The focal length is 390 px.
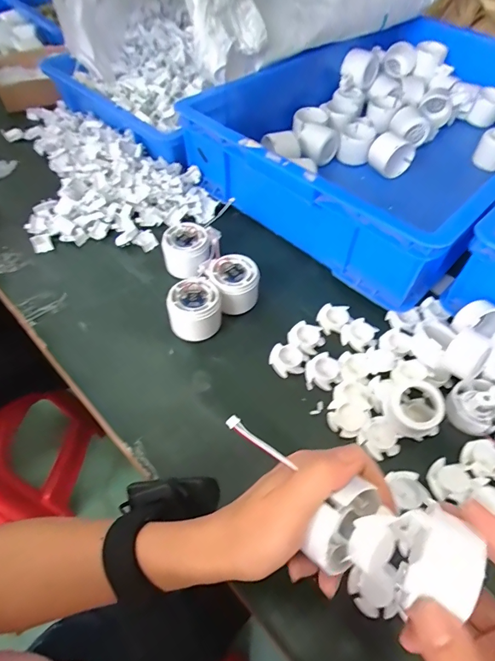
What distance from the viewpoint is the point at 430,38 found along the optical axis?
778 millimetres

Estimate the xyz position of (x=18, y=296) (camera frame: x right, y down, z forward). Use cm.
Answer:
(-29.5, -4.3, 50.4)

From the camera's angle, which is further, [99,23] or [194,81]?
[99,23]

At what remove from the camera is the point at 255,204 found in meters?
0.579

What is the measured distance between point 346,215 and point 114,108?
1.465 ft

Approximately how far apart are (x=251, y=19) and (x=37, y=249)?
451 mm

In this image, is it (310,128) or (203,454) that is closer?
(203,454)

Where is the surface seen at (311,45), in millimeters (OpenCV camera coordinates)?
(105, -465, 640)

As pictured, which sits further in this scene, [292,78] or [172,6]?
[172,6]

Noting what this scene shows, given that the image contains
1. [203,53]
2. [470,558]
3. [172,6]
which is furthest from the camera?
[172,6]

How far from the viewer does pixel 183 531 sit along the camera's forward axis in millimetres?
243

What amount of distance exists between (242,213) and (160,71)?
31.8 cm

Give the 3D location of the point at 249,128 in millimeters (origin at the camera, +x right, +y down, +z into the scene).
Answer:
(3, -349, 679)

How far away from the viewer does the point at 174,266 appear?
0.509 m

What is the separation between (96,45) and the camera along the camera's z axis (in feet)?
2.497

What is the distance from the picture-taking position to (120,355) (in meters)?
0.451

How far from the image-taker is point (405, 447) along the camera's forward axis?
391mm

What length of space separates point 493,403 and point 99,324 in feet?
1.437

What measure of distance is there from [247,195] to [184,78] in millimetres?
276

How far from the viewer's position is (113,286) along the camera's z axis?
0.504m

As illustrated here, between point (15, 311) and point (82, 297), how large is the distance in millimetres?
80

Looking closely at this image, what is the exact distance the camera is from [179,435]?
40.4 centimetres

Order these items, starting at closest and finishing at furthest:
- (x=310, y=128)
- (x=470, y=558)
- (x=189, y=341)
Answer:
(x=470, y=558) < (x=189, y=341) < (x=310, y=128)
